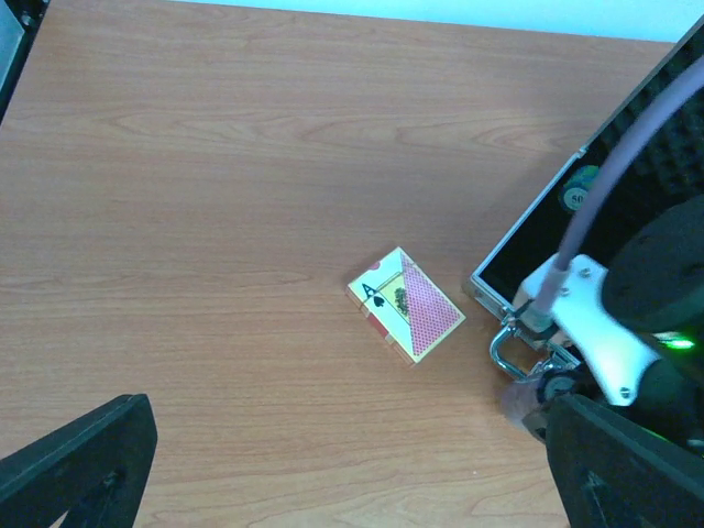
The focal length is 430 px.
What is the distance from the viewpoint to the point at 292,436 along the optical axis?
349mm

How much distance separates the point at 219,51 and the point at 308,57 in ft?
0.35

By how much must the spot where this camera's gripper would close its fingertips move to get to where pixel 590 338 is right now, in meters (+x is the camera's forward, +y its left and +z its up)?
(0.126, -0.125, -0.003)

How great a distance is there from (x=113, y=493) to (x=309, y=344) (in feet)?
0.99

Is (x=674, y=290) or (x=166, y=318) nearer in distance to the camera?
(x=674, y=290)

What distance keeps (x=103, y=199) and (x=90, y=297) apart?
0.334 feet

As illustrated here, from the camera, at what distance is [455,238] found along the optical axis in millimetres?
442

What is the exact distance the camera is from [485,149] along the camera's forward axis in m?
0.49

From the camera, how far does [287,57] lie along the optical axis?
521 millimetres

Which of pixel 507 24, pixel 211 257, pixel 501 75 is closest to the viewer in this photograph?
pixel 211 257

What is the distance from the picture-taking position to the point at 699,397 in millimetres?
184

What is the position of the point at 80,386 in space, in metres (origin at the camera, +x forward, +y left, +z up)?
(0.347, 0.217, -0.098)

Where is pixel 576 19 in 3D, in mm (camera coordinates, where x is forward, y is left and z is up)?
(582, -314, 338)

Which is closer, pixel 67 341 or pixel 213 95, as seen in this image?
pixel 67 341

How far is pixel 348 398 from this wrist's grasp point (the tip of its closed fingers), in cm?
28.1

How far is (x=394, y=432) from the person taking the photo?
35.8 cm

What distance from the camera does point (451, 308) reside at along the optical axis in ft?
1.27

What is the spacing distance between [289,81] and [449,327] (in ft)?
1.11

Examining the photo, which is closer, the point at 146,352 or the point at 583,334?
the point at 583,334

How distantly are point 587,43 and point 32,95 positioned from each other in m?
0.70

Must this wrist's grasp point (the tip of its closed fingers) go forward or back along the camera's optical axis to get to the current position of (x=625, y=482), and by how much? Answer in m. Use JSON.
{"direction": "back", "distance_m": 0.026}

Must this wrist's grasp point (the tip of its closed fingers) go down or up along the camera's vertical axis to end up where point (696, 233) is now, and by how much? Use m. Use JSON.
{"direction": "up", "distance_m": 0.045}

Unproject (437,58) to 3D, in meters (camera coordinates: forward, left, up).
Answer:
(0.547, -0.115, 0.265)

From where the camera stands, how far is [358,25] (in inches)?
21.95

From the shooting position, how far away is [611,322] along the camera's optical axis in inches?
8.75

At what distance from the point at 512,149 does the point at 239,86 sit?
325 mm

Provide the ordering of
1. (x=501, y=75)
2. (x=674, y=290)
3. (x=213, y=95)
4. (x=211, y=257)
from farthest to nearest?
(x=501, y=75), (x=213, y=95), (x=211, y=257), (x=674, y=290)
